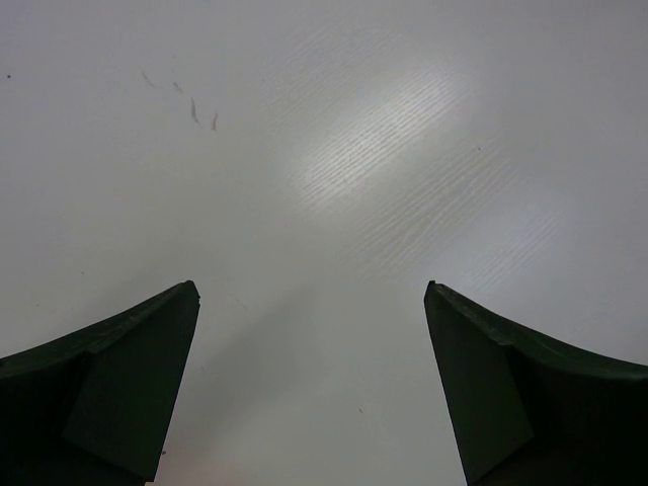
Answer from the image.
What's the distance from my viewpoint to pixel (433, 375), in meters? 0.340 meters
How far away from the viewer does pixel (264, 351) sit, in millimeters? 316 millimeters
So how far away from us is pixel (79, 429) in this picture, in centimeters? 7.9 centimeters
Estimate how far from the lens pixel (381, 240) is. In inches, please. 12.9 inches
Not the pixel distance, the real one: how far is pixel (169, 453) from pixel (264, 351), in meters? 0.108 meters
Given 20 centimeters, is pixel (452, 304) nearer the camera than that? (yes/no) yes
